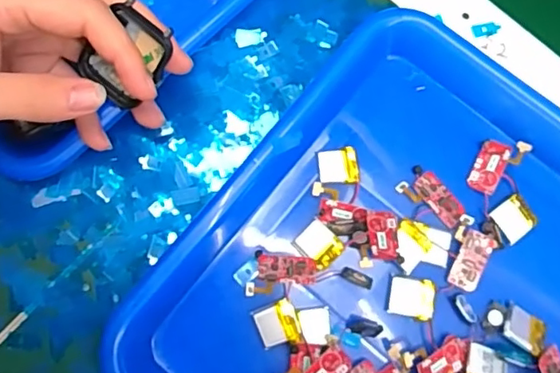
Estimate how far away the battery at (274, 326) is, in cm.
27.7
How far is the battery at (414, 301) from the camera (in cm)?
28.1
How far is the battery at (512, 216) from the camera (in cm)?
29.7
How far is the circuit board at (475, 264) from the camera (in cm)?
28.7
